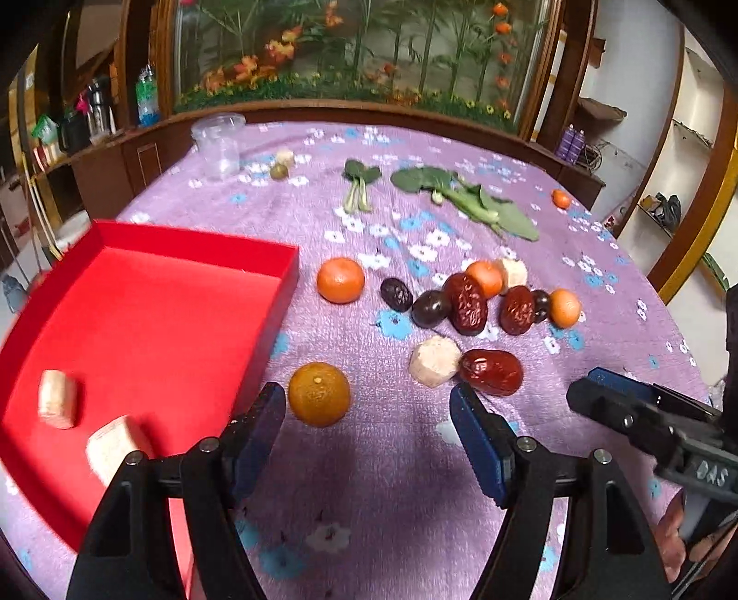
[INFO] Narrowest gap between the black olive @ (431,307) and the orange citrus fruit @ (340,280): 3.8cm
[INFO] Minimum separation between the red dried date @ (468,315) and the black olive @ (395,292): 2.6cm
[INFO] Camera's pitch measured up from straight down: 43 degrees
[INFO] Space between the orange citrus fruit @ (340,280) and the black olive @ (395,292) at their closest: 1.5cm
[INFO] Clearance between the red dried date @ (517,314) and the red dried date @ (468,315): 2.1cm
